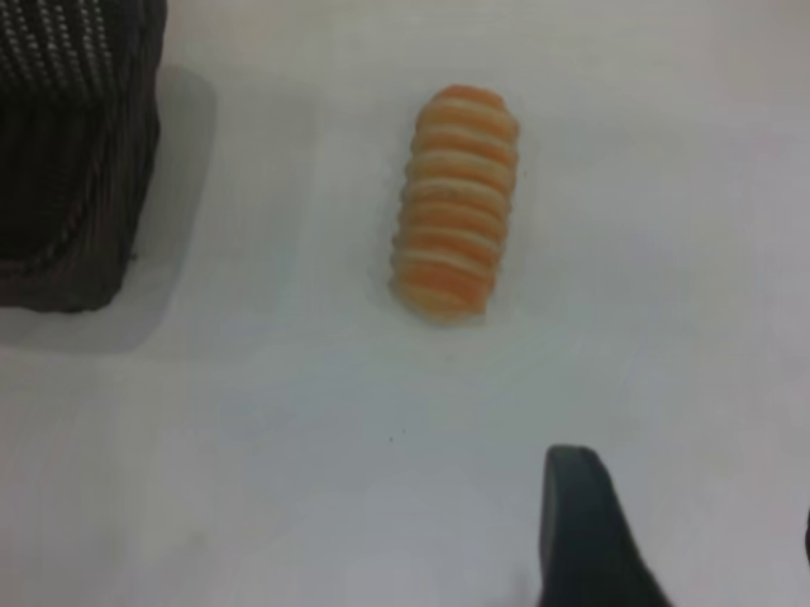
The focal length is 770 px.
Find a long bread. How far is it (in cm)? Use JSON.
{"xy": [453, 200], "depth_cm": 42.2}
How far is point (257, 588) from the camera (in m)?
0.391
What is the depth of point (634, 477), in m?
0.404
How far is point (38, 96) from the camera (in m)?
0.465
